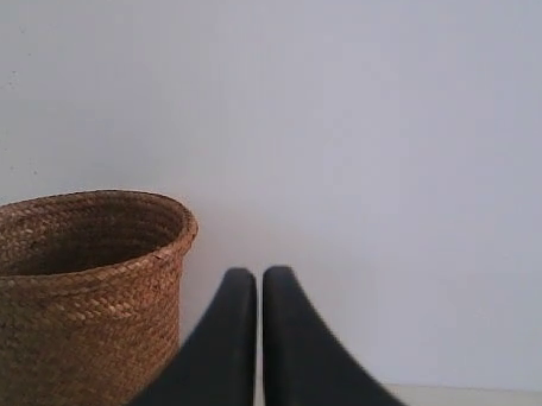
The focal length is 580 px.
The basket at [65, 319] is at a depth of 20.7in.
The camera depth at the spot at [270, 121] is 26.9in.
Given the spot at [117, 154] and the spot at [239, 312], the farther one from the lens is the spot at [117, 154].
